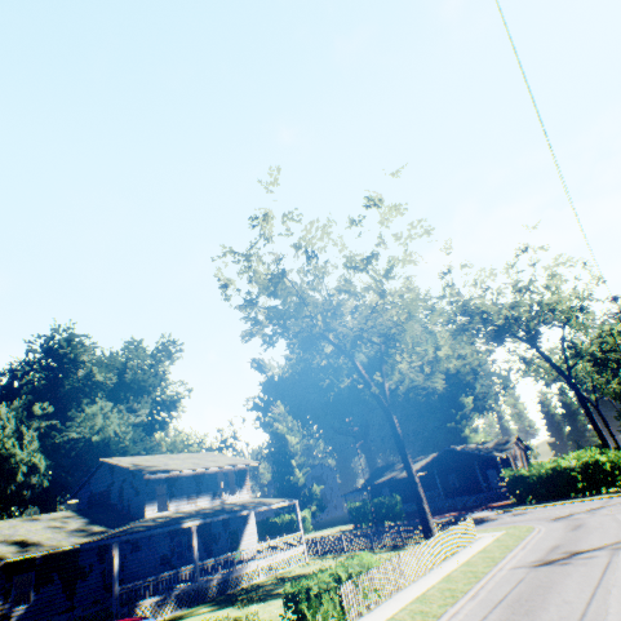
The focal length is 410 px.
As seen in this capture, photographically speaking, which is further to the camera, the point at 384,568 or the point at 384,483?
the point at 384,483

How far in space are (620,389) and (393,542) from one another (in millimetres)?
52294

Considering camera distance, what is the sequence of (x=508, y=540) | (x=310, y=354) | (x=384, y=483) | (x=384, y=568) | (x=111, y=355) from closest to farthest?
(x=384, y=568)
(x=508, y=540)
(x=310, y=354)
(x=111, y=355)
(x=384, y=483)

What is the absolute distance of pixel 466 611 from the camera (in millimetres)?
13508

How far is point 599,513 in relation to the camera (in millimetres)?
26126

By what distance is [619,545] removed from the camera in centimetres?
1783

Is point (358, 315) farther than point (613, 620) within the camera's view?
Yes

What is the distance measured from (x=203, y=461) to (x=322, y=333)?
51.4 ft

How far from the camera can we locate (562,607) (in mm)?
12244

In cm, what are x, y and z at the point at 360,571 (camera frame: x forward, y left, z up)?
(1727, -211, -1121)

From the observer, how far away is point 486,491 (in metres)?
49.5

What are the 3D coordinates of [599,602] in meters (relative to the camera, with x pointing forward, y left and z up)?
(12.09, -8.44, -8.61)

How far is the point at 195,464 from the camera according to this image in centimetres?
3255

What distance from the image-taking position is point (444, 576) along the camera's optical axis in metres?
18.0

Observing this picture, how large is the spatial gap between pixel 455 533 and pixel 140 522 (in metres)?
19.2

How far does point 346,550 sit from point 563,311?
32594mm

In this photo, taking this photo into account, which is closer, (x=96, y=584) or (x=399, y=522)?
(x=96, y=584)

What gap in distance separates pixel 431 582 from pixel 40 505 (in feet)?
152

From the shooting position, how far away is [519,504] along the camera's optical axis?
37989 mm

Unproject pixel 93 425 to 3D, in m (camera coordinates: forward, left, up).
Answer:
(39.46, 21.43, -11.50)

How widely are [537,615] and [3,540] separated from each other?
2637 cm

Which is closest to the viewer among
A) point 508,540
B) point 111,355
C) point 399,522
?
point 508,540

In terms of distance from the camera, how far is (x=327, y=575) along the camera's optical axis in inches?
574
